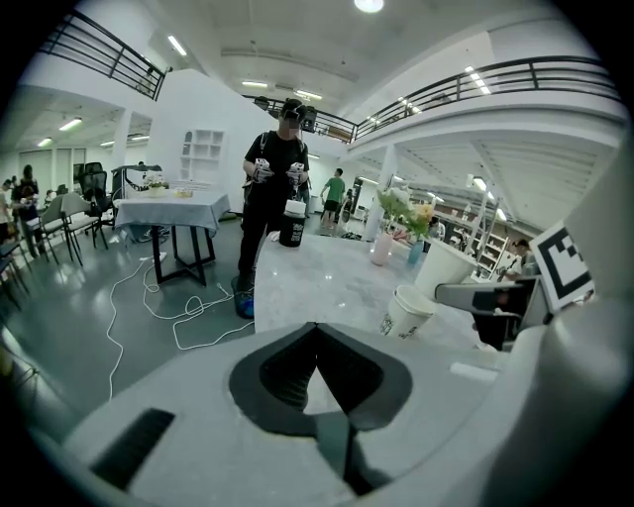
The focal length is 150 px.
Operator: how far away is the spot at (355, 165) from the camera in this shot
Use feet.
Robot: Approximately 16.9 ft
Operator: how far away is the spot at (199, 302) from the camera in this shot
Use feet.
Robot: Approximately 3.2 ft
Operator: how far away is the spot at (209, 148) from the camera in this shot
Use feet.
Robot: Approximately 7.8 ft
